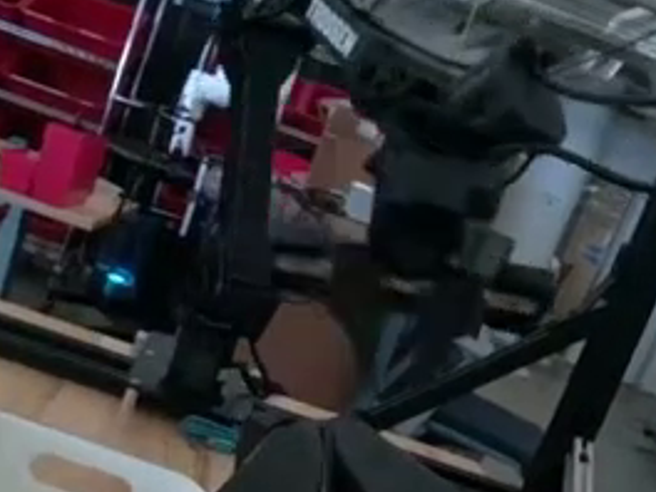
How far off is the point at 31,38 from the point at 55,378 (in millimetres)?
3521

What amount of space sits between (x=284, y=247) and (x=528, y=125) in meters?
0.267

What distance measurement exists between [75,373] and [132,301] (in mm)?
2534

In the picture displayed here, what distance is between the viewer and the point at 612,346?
809 millimetres

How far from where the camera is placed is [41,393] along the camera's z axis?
721mm

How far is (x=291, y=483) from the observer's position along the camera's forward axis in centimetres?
8.1

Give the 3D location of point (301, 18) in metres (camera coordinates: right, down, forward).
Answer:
(-0.026, -0.208, 0.763)

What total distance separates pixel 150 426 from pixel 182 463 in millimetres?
75

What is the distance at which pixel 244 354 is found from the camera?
0.806 m

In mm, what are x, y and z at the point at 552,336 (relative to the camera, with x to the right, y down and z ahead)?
(219, 91, 807)

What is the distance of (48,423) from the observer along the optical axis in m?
0.662

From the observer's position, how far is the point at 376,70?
0.658 m

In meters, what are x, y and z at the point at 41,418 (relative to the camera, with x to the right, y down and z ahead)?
(-0.247, 0.148, 0.664)

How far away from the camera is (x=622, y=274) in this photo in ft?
2.647

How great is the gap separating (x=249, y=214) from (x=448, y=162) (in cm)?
24.2

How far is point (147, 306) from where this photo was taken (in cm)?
326.0

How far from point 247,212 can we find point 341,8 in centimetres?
19.7

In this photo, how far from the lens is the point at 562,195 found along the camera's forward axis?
15.883 ft
